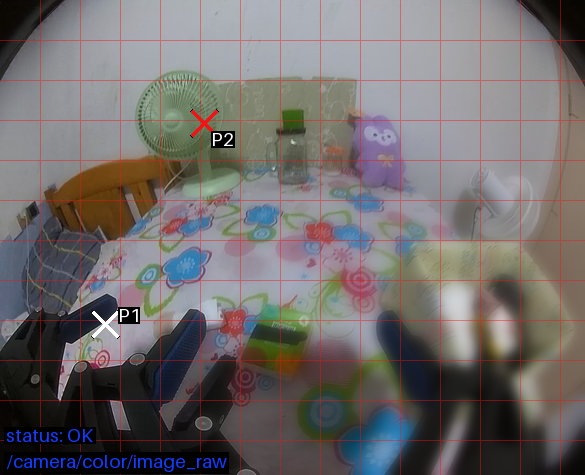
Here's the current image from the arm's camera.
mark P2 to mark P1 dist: 0.42 m
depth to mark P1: 0.23 m
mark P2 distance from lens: 0.40 m
